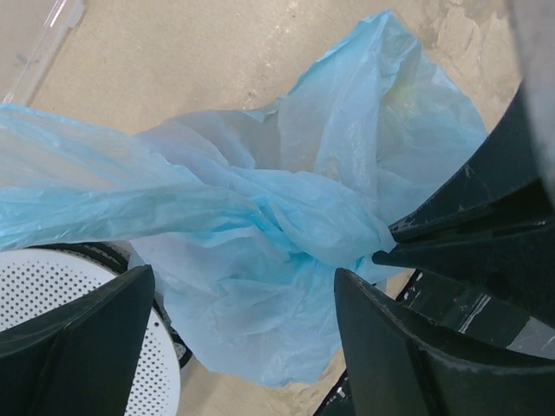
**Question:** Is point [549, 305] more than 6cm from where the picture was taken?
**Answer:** Yes.

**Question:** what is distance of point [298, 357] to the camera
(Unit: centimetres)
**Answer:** 18.6cm.

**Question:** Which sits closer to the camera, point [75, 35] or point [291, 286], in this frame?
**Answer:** Point [291, 286].

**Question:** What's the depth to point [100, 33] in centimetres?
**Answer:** 28.3cm.

